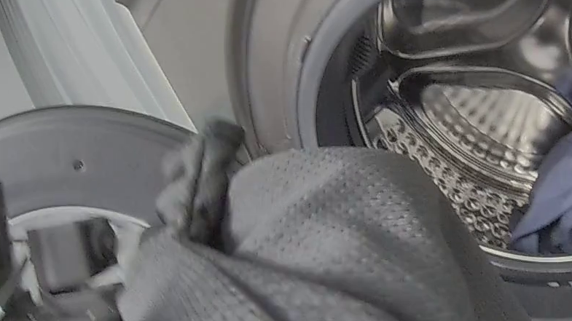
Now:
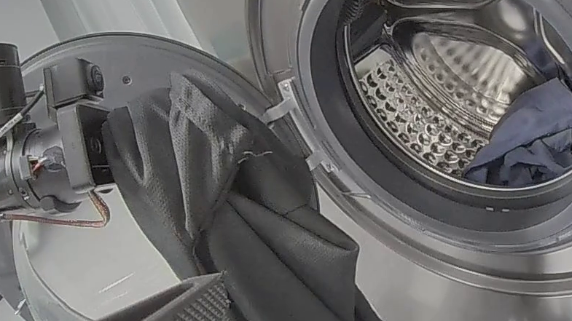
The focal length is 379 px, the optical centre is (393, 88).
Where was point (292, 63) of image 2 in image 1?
[291, 133]
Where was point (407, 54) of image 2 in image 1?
[418, 112]
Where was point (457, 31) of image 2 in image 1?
[473, 78]
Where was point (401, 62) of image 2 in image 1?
[412, 121]
